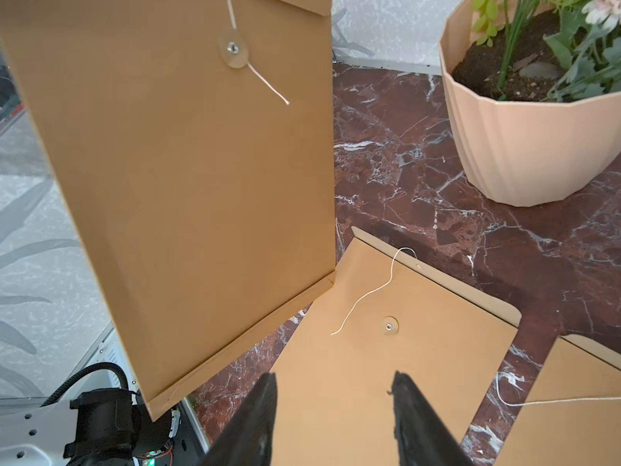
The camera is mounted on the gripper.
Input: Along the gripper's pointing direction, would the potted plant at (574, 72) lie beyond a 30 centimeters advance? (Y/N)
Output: N
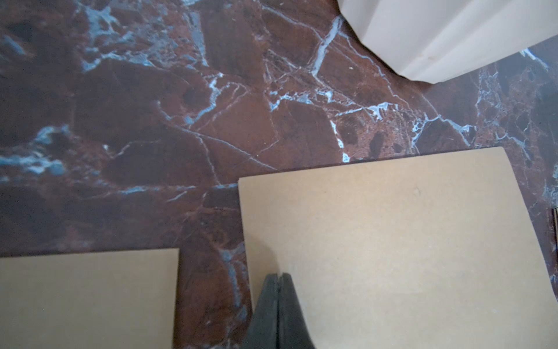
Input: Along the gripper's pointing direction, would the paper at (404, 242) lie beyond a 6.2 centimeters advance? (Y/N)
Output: N
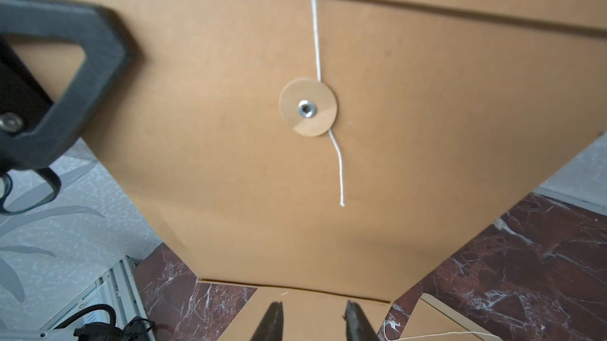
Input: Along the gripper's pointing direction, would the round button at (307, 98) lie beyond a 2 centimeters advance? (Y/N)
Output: Y
